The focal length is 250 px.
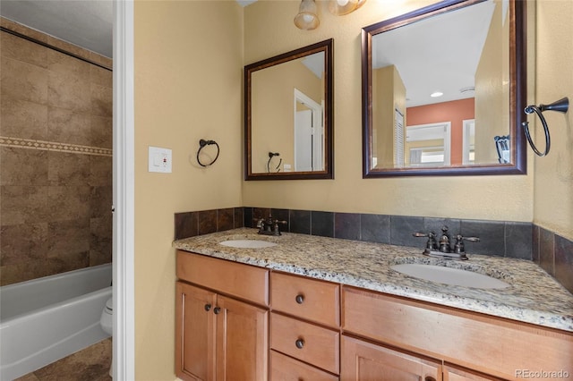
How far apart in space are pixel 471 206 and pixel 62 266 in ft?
10.6

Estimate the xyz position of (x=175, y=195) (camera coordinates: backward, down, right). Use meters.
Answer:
(-1.47, 0.03, -0.65)

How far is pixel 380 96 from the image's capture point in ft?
4.69

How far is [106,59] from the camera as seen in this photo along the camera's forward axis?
264 centimetres

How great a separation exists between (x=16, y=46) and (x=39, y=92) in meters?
0.36

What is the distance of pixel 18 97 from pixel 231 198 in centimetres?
198

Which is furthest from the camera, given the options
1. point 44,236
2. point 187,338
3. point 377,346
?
point 44,236

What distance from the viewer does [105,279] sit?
8.48ft

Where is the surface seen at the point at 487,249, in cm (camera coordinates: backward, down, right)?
(-116, 27, 92)

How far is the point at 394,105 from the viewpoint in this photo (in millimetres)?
1396

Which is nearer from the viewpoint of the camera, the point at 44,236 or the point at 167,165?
the point at 167,165

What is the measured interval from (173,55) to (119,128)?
55 centimetres

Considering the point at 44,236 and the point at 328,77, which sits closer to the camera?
the point at 328,77

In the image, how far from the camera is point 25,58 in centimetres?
211

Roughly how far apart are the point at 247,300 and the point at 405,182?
1.01 m

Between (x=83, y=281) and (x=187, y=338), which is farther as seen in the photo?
(x=83, y=281)

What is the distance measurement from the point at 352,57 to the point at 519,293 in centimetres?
137

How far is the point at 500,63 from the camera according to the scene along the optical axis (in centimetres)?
116

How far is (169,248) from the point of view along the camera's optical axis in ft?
4.70

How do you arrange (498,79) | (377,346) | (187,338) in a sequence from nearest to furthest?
(377,346), (498,79), (187,338)

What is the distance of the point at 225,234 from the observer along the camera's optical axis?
1.64 m

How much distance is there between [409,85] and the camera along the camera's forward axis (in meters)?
1.36

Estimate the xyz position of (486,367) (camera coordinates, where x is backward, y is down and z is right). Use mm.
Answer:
(-683, 476, 539)
